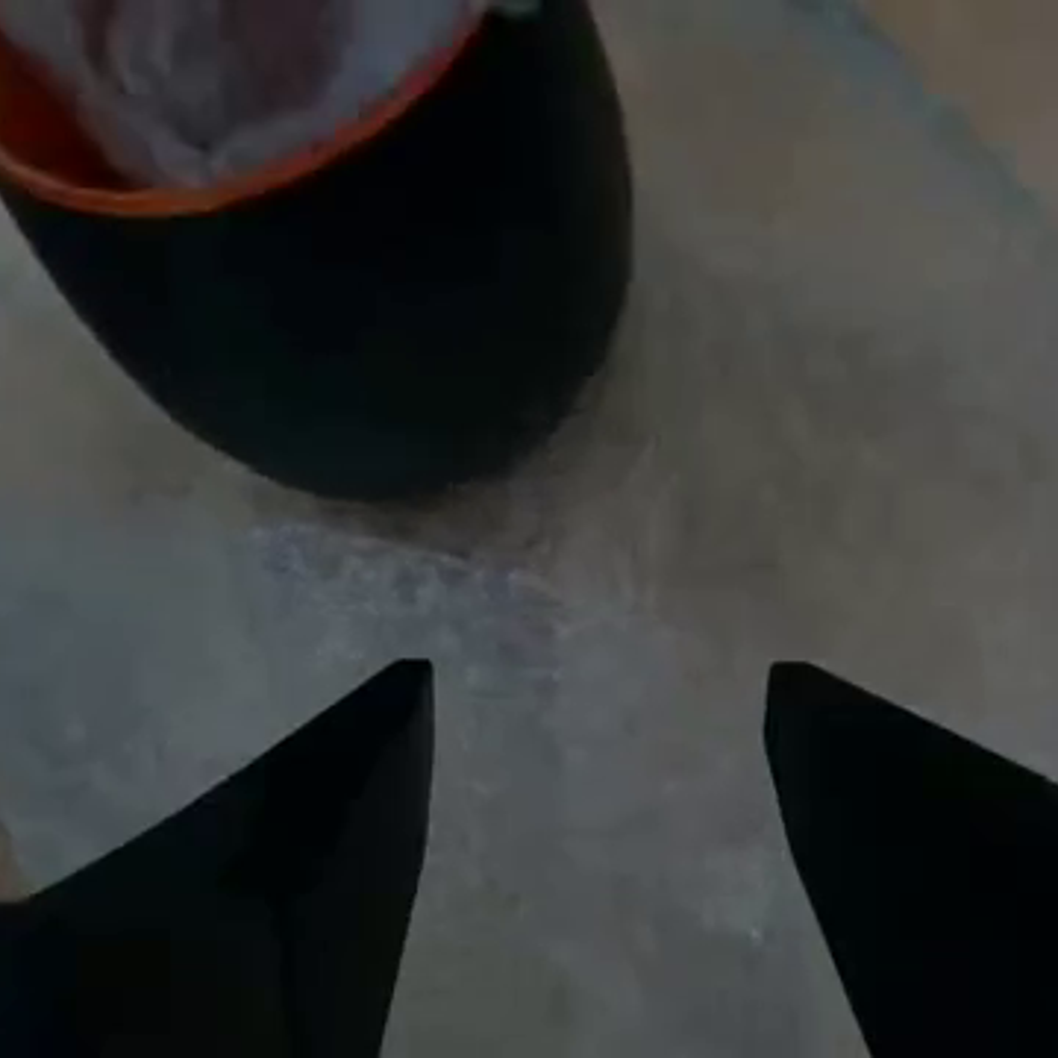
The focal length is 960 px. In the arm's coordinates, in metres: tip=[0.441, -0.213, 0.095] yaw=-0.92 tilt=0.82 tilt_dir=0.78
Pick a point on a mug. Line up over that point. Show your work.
Mug: at (330, 251)
Where the gripper would land: (625, 830)
Offset right in the picture ~ -0.037 m
Offset up in the picture ~ 0.071 m
Picture right, in the arm's axes = (cos(yaw), sin(yaw)) = (cos(-0.92), sin(-0.92)) = (0.606, -0.796)
Picture up, in the arm's axes = (-sin(yaw), cos(yaw)) = (0.796, 0.606)
Move = offset right * picture right + offset up * picture up = -0.037 * (0.606, -0.796) + 0.071 * (0.796, 0.606) = (0.034, 0.072) m
New position = tip + move = (0.441, -0.213) + (0.034, 0.072) = (0.475, -0.141) m
Length of the move = sqrt(0.034**2 + 0.072**2) = 0.080 m
Already lined up (within 0.02 m)? 0.080 >= 0.02, so no
